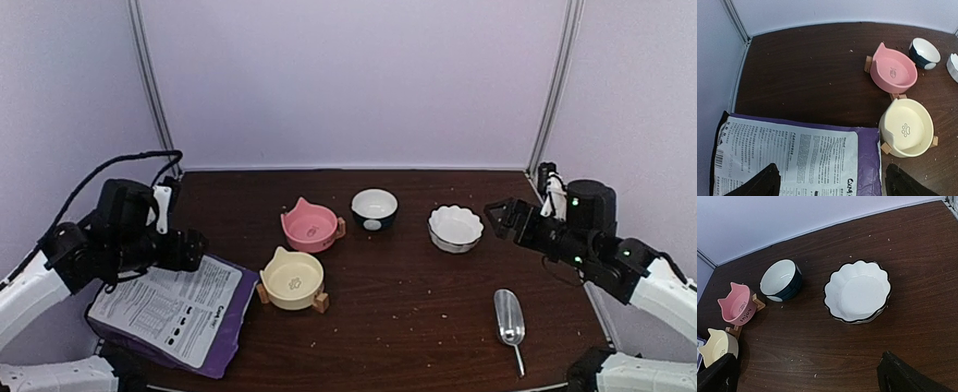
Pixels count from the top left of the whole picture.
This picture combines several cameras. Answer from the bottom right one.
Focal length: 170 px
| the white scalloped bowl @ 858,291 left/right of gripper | right |
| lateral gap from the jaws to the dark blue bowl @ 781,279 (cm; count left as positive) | 7.1 |
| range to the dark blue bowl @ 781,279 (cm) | 47.2 |
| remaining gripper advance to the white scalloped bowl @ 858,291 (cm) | 23.8 |
